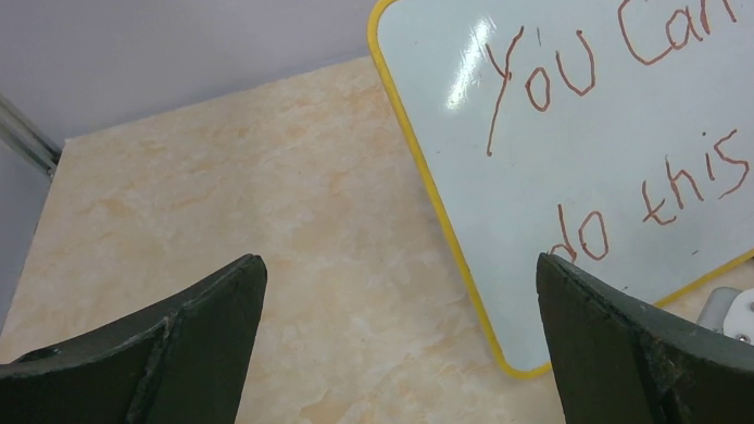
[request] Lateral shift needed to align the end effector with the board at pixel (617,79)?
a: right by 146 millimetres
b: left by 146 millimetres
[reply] a
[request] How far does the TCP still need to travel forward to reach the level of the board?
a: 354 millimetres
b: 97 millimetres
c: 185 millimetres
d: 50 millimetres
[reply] c
